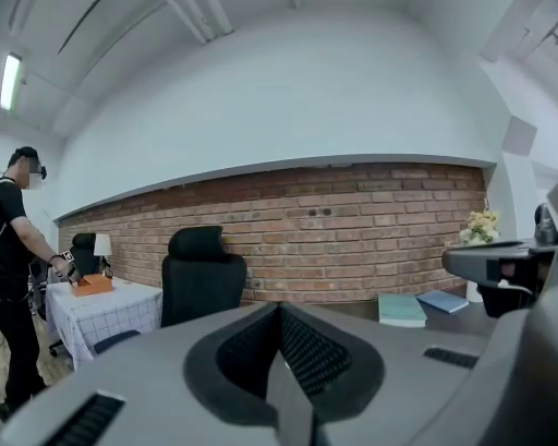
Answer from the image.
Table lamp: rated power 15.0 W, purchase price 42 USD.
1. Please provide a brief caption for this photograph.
Robot's view of a brick-walled office
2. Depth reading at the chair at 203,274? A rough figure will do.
73 centimeters
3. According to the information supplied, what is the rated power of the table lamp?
15.0 W
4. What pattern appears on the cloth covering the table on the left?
The cloth has a grid pattern of thin dark lines on a white background.
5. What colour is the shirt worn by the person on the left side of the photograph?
The person's shirt is black.
